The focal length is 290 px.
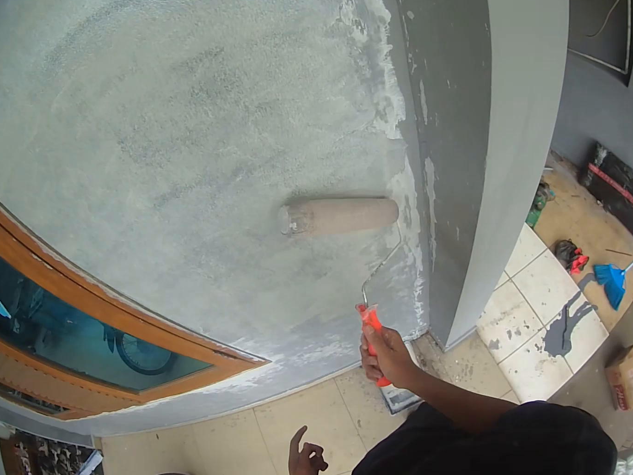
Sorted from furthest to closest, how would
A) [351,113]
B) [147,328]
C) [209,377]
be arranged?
[209,377] → [147,328] → [351,113]

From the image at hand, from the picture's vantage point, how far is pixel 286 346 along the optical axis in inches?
36.91

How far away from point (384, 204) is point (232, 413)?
1661 mm

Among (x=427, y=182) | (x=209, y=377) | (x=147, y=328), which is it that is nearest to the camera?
(x=427, y=182)

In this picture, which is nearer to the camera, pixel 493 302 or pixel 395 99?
pixel 395 99

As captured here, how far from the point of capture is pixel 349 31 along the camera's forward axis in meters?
0.292

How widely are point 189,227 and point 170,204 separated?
0.059m

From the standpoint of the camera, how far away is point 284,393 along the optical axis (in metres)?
1.469

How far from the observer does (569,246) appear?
1.308m

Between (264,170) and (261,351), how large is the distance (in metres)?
0.702

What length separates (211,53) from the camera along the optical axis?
0.867 feet

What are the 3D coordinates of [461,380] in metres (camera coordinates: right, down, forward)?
(0.768, 0.780, 1.247)

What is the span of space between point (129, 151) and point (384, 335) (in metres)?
0.483

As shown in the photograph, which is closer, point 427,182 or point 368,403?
point 427,182

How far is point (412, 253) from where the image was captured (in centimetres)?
75.4

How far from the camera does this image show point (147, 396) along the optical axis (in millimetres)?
956

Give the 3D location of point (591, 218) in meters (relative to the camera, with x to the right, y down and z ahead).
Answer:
(2.014, -0.115, 1.345)

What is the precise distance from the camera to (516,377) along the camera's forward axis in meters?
1.150

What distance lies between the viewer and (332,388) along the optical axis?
1.447 m

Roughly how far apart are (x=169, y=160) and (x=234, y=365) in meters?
0.821

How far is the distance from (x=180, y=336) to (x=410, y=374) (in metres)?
0.584

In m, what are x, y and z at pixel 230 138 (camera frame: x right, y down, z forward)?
(-0.119, -0.133, 0.359)
